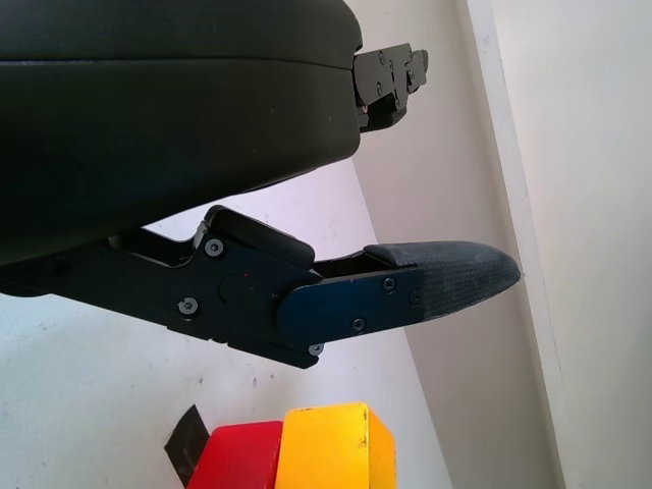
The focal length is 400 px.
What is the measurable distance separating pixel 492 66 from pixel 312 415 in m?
0.327

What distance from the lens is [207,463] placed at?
7.66 inches

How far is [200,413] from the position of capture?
206mm

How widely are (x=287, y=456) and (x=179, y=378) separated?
0.066 meters

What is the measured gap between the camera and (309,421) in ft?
0.623

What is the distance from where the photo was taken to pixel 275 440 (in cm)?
19.1

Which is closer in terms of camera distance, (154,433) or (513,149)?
(154,433)

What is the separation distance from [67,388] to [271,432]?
92mm

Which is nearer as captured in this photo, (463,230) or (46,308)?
(46,308)

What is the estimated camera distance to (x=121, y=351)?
176 millimetres

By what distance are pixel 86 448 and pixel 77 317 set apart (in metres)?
0.051

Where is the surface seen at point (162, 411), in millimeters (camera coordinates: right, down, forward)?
(-76, 80, 187)

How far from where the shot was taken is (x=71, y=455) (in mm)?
150

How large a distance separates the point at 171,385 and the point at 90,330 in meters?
0.050

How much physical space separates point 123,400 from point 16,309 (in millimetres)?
58

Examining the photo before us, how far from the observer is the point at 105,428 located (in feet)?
0.533

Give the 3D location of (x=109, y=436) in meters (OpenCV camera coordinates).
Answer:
(-0.089, 0.081, 0.163)

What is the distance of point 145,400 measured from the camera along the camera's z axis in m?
0.180

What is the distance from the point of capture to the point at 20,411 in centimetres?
13.9

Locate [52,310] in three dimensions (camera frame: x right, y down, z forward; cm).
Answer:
(-10.6, 2.7, 15.3)

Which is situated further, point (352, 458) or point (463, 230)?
point (463, 230)
